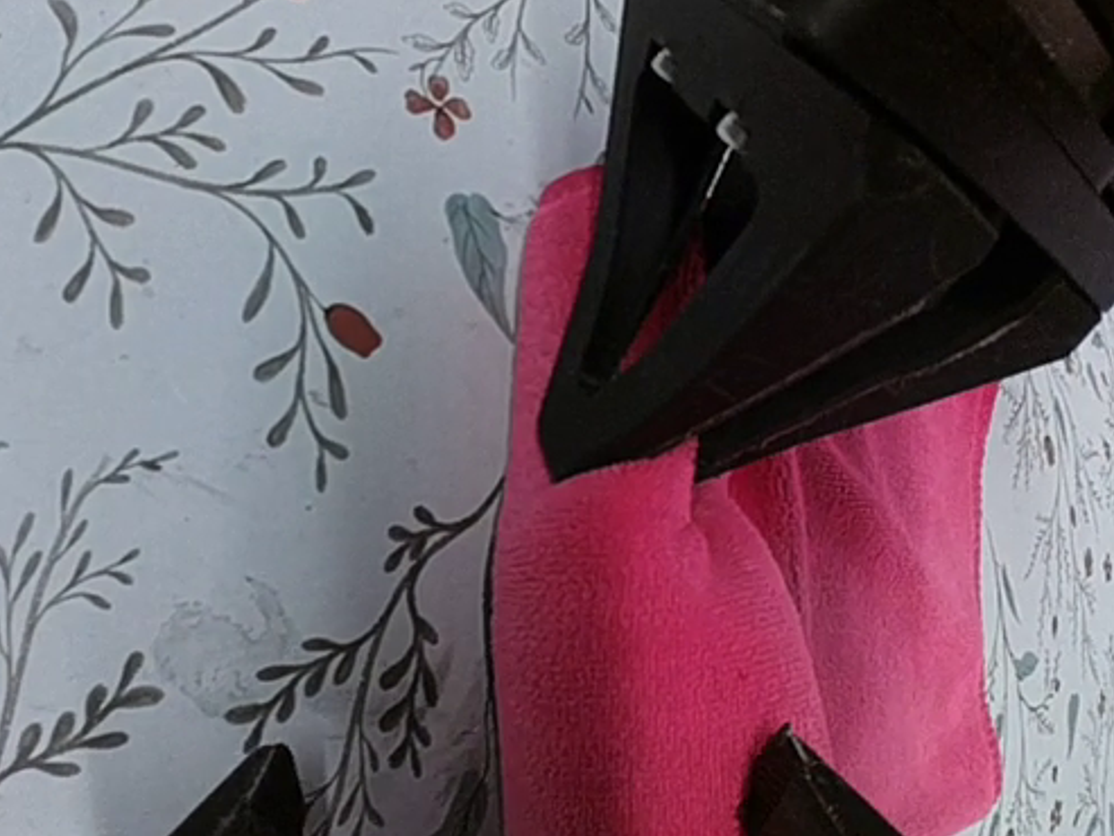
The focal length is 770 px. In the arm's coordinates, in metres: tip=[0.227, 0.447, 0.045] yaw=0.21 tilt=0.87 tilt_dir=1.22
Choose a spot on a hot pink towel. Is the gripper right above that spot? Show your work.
Hot pink towel: pixel (676, 620)
Where the gripper would land: (501, 772)
Gap right in the image ≈ 0.018 m
Gap up in the image ≈ 0.022 m
Image right, in the arm's axes = (cos(yaw), sin(yaw)) = (cos(0.21), sin(0.21)) = (0.978, 0.208)
Image up, in the arm's axes = (-sin(yaw), cos(yaw)) = (-0.208, 0.978)
Move = gap right · image right + gap up · image up = 0.018 · (0.978, 0.208) + 0.022 · (-0.208, 0.978) = (0.013, 0.025) m
New position = tip + move = (0.227, 0.447) + (0.013, 0.025) = (0.240, 0.472) m
Distance to move = √(0.013² + 0.025²) = 0.028 m
Lined up (within 0.02 m)? 0.028 ≥ 0.02, so no
